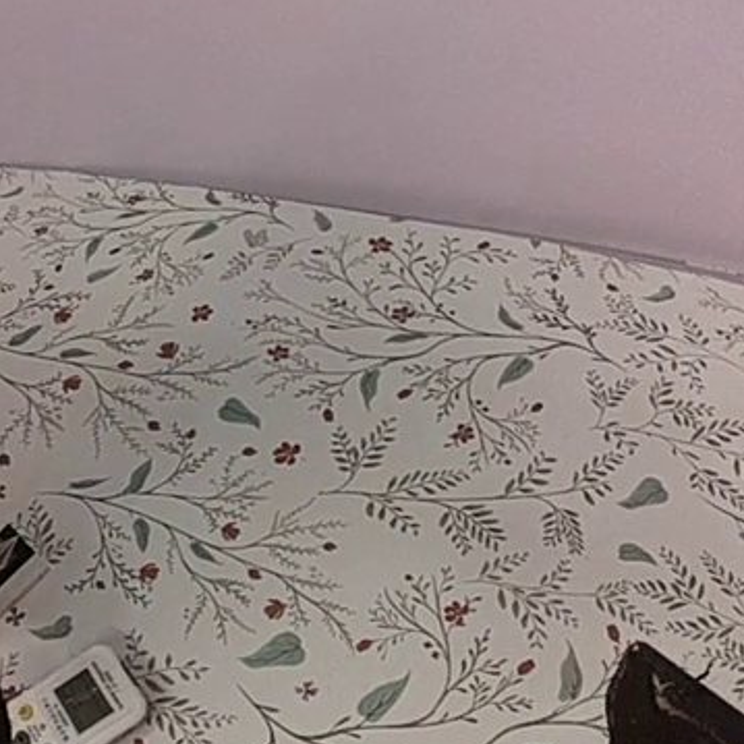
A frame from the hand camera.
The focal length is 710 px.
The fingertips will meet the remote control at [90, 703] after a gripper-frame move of 4 inches left, 8 inches down and 6 inches forward.
